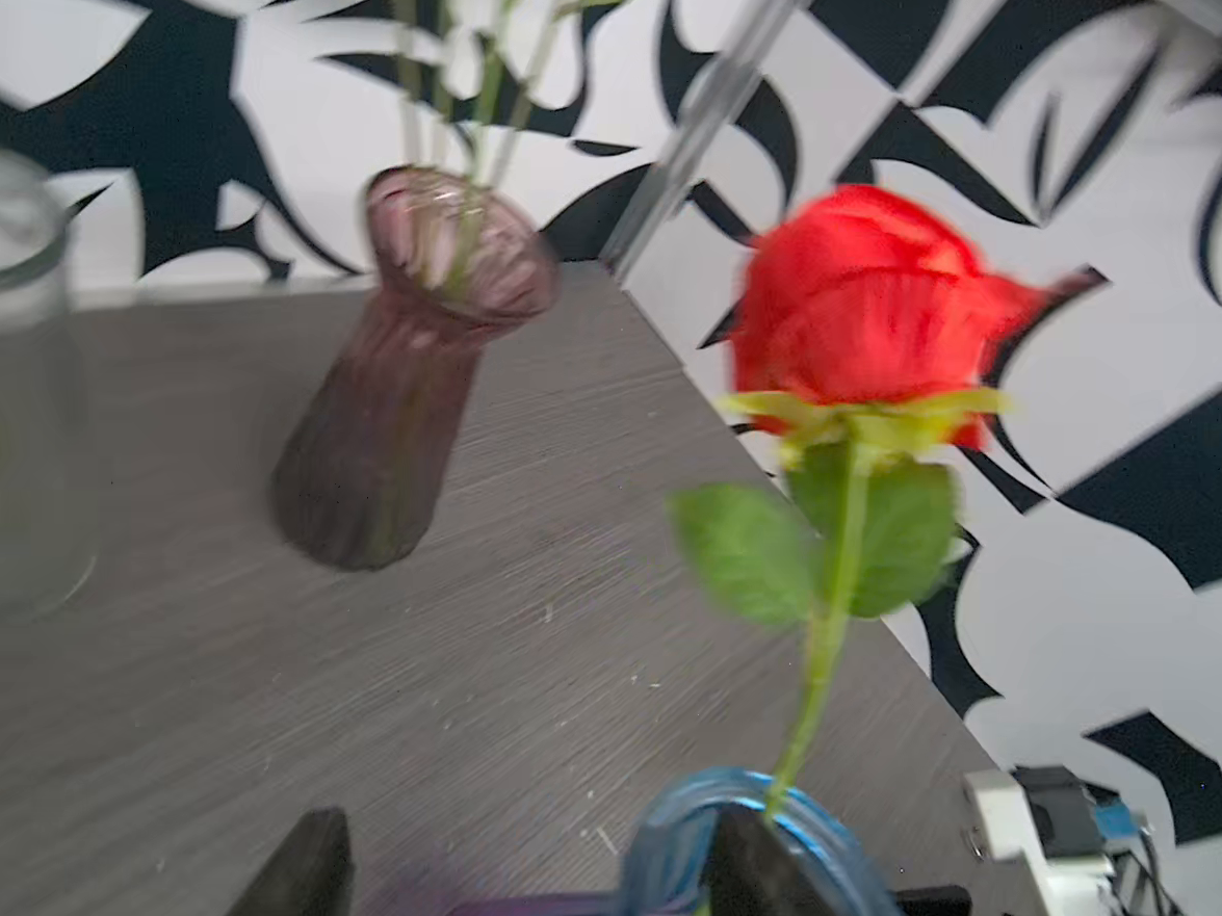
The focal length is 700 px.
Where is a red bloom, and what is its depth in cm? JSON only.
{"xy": [875, 310], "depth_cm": 19.8}
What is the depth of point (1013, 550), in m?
0.625
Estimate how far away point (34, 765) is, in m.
0.313
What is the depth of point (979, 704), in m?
0.671
